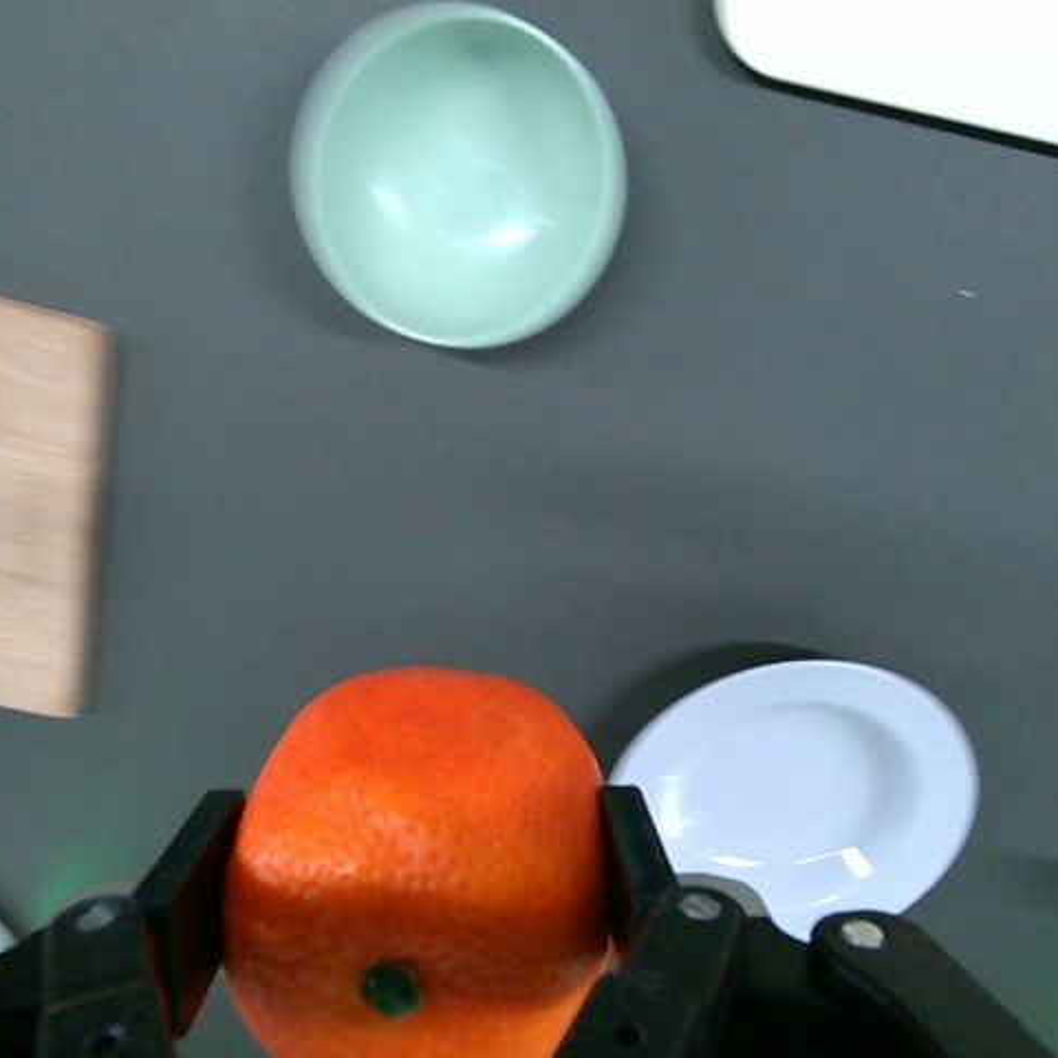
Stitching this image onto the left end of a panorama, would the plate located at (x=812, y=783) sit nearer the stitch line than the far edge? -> yes
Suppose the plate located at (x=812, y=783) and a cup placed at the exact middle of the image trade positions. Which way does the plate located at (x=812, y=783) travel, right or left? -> left
